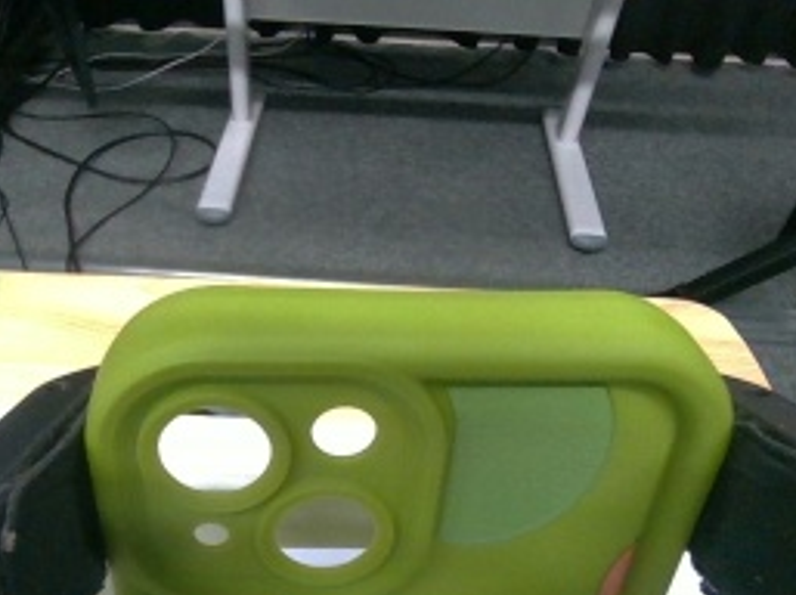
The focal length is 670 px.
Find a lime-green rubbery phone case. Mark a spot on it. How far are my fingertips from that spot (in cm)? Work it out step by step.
Where the fingertips would meet: pixel (377, 417), depth ≈ 11.2 cm
Lime-green rubbery phone case: pixel (404, 469), depth ≈ 7.9 cm
Ahead = object depth - fingertip depth = 7.9 - 11.2 = -3.3 cm
Right of the fingertips ≈ 0.1 cm
Down from the fingertips ≈ 0.4 cm
Distance = √(ahead² + right² + down²) = √((-3.3)² + 0.1² + 0.4²) = 3.3 cm
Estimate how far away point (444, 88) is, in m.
1.771
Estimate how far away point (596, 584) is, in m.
0.088
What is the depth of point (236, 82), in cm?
149.9
